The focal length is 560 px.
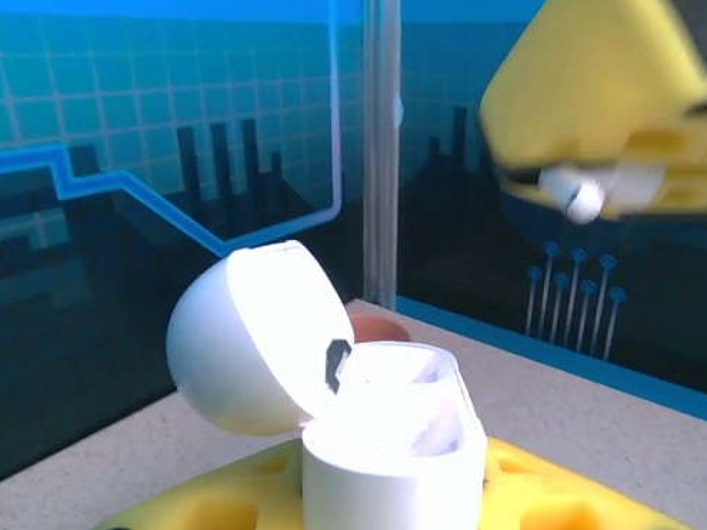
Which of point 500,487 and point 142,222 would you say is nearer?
point 500,487

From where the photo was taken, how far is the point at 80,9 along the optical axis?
50.1 centimetres

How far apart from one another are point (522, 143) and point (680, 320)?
647 millimetres

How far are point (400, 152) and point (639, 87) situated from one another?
760 millimetres

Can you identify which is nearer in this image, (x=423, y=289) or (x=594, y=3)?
(x=594, y=3)

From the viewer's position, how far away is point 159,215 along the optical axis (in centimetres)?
60.4

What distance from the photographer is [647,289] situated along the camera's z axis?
650 mm

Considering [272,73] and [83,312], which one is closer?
[83,312]

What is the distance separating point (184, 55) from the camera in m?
0.585

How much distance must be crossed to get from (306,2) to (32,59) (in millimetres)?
334

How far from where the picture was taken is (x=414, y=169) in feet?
2.696

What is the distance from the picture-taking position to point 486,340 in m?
0.778

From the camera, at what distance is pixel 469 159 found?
2.487 feet

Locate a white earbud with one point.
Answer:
(580,193)

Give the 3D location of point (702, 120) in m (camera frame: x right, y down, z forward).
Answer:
(0.052, -0.021, 0.079)

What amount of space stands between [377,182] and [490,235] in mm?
190

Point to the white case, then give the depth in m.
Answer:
(390, 490), 0.053 m

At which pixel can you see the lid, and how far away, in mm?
(240, 340), 55 mm

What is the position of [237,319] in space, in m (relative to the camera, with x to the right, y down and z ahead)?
(-0.011, 0.005, 0.055)

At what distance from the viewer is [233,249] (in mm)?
690
